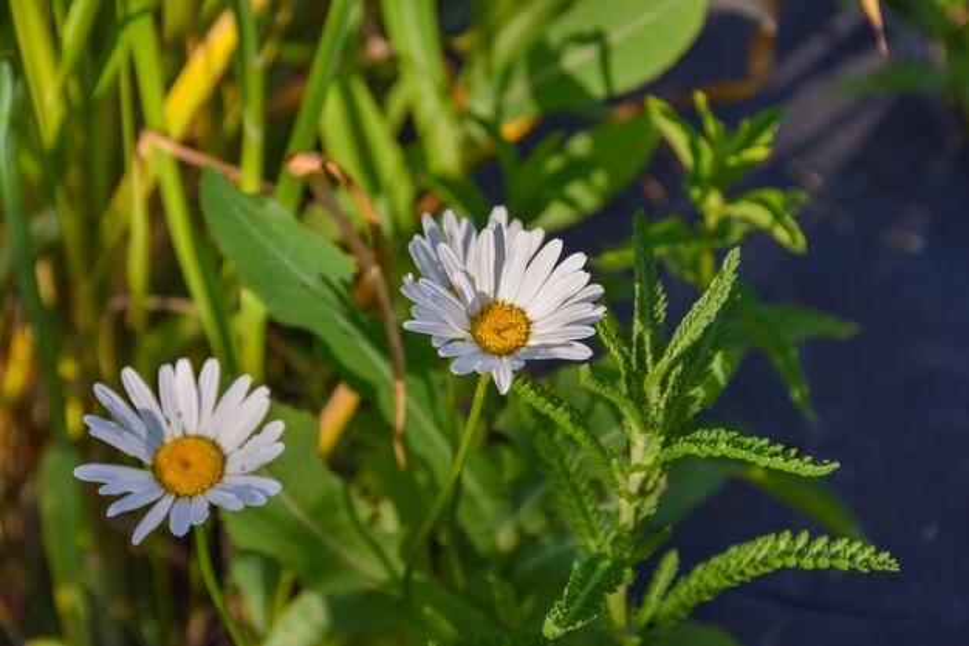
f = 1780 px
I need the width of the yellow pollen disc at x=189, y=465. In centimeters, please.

For the yellow pollen disc at x=189, y=465, the width is 1.6 centimeters.

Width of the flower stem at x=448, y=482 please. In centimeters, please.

Measured across, the flower stem at x=448, y=482 comes to 0.2 centimeters.

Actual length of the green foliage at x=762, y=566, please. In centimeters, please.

At its longest, the green foliage at x=762, y=566 measures roughly 5.0 centimeters.

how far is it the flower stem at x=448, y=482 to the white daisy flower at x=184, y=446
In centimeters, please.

Taking depth into account, the flower stem at x=448, y=482 and the white daisy flower at x=184, y=446 are 5.7 centimeters apart.

